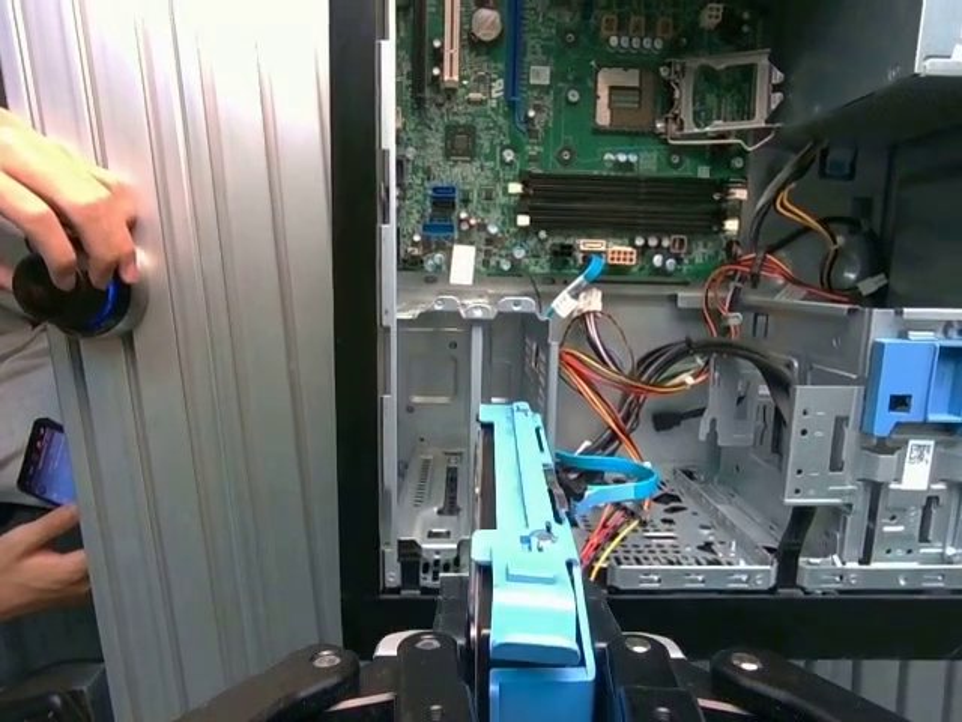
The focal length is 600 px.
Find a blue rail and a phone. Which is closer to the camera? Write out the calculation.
Blue rail: at (526, 521), depth ≈ 14.3 cm
Phone: at (47, 467), depth ≈ 59.5 cm
Comparison: 14.3 < 59.5
Closer to the camera: blue rail
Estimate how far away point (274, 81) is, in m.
0.409
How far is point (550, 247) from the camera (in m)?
0.405
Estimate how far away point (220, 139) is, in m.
0.414
